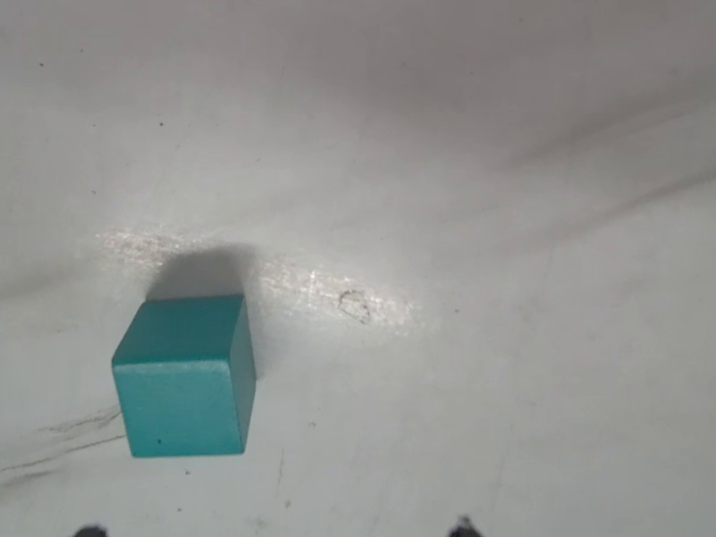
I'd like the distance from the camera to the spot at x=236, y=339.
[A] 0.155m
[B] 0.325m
[A]
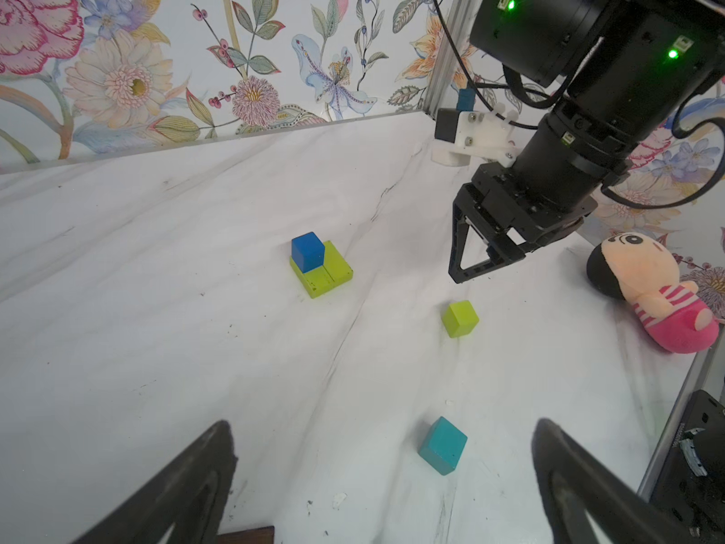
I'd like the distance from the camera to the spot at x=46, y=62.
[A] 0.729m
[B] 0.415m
[B]
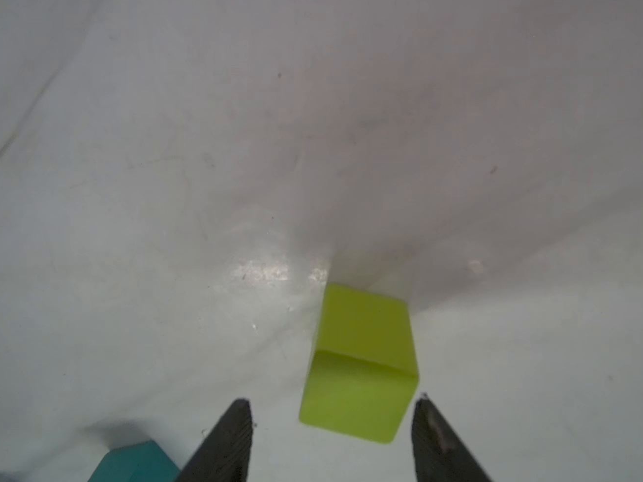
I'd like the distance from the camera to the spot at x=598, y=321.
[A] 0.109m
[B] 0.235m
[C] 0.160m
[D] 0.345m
[A]
